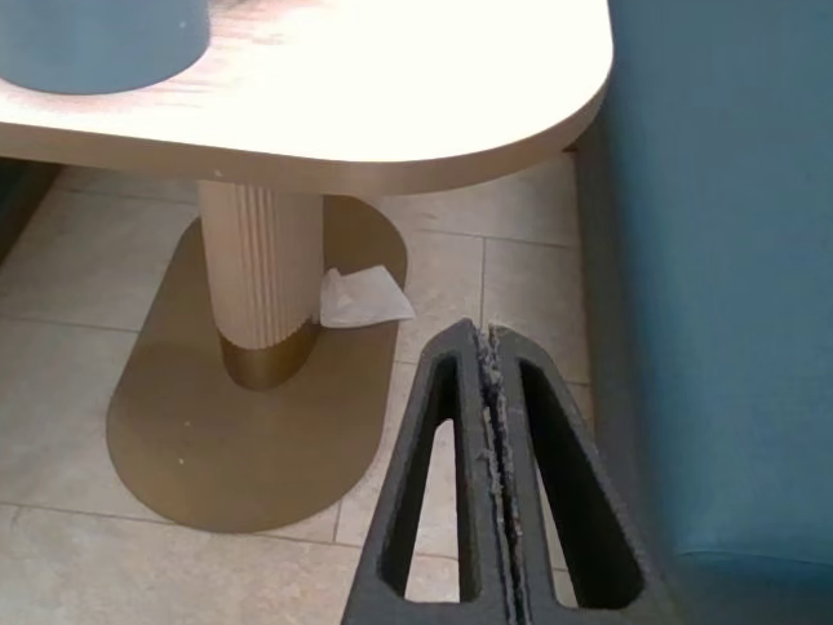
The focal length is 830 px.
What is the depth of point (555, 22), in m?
0.480
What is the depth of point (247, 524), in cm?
104.4
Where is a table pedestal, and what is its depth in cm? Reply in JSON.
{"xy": [249, 394], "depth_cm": 117.6}
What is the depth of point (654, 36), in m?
1.088
